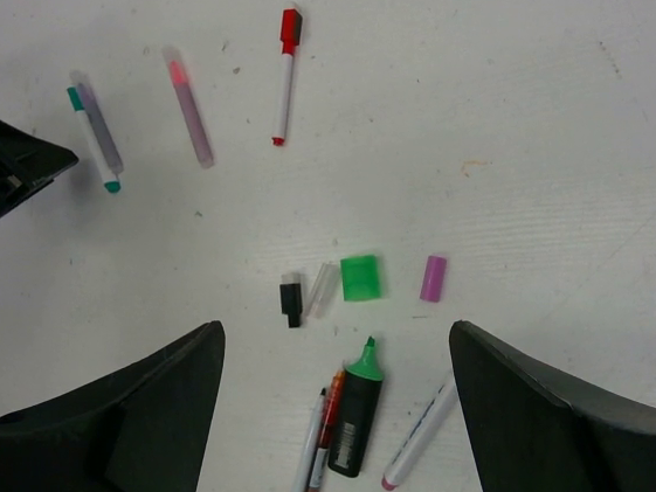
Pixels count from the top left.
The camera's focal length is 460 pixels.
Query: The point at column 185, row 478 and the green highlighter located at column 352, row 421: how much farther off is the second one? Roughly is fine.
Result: 8 inches
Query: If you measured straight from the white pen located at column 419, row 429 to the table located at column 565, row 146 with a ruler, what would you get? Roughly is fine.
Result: 8 inches
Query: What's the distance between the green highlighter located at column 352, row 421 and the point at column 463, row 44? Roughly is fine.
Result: 11 inches
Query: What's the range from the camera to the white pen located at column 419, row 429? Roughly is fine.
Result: 12 inches
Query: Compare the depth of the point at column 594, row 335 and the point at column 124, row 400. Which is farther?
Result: the point at column 594, row 335
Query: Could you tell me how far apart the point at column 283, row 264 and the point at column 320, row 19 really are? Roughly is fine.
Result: 8 inches
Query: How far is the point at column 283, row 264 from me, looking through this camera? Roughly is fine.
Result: 14 inches
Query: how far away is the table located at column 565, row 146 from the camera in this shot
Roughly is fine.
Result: 11 inches
